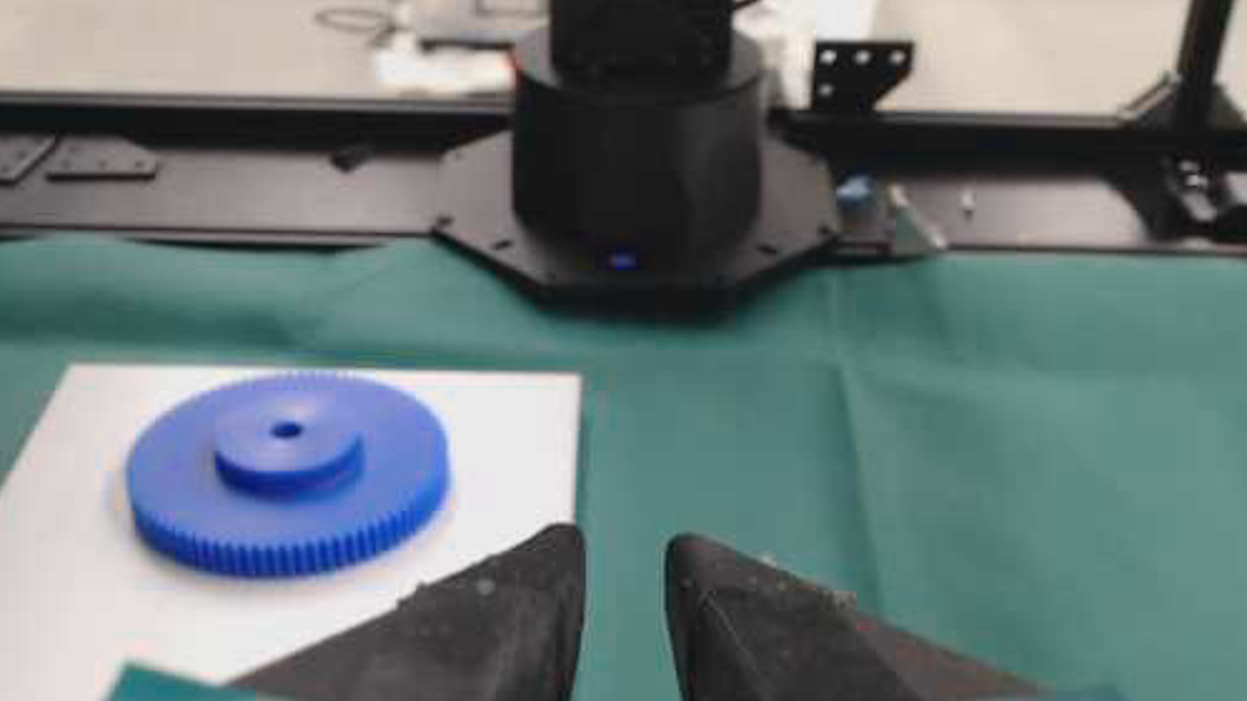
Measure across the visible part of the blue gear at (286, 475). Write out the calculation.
Physical size ≈ 11.1 cm
Edges: (131, 495), (447, 456)
Apparent size = √((447 − 131)² + (495 − 456)²) = 318 px
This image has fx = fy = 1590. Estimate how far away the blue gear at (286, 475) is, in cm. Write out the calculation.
Distance = focal length × physical size ÷ apparent size = 1590 × 11.1 ÷ 318 = 55.5 cm
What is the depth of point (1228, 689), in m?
0.499
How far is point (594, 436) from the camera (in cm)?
61.4
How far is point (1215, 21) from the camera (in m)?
0.811
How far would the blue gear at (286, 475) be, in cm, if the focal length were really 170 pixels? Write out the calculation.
Distance = focal length × physical size ÷ apparent size = 170 × 11.1 ÷ 318 = 5.9 cm
